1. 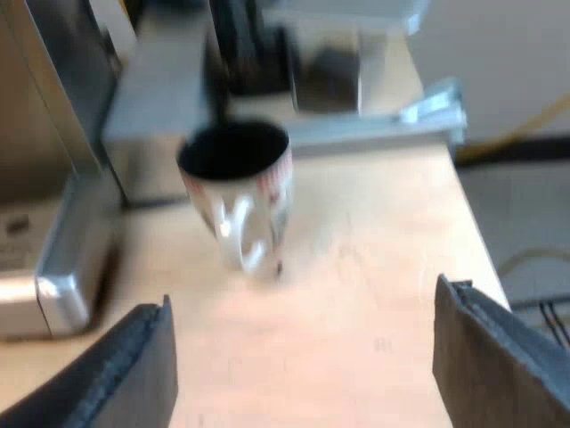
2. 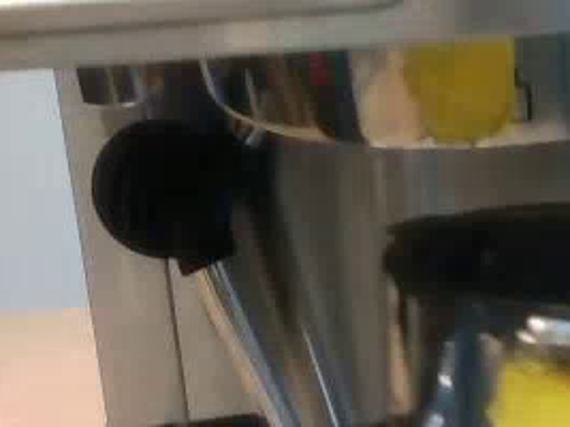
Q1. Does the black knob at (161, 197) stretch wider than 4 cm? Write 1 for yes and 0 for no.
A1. 0

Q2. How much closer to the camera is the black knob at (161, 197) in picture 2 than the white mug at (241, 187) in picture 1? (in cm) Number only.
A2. 11.0

